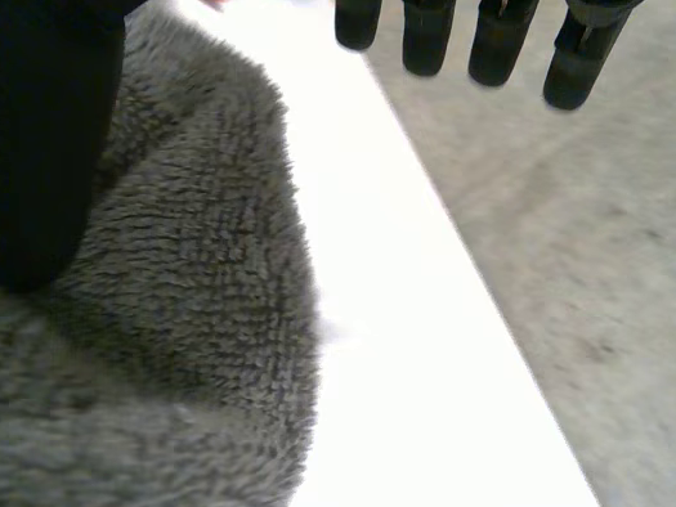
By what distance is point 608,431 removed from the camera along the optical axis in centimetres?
49.5

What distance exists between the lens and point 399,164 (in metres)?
0.58

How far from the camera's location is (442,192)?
24.59 inches

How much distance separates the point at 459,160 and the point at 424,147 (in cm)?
5.2

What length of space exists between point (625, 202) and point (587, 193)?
0.04m

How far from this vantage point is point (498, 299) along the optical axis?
22.47 inches

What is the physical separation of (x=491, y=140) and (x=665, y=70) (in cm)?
18.0

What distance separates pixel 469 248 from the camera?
596mm

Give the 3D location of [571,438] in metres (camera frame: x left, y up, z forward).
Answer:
(-0.236, -0.187, 0.513)

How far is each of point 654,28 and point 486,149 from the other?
19.9 centimetres

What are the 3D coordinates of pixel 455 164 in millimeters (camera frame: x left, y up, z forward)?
(-142, 109, 618)

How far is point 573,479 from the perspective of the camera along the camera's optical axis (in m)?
0.47

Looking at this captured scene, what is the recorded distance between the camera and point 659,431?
0.47 meters

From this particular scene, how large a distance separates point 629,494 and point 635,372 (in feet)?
0.38

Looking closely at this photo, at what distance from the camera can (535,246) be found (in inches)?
21.75

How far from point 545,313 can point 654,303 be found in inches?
3.98

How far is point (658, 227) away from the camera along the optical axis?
1.593ft

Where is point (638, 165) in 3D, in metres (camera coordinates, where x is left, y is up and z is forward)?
(-0.297, 0.087, 0.501)
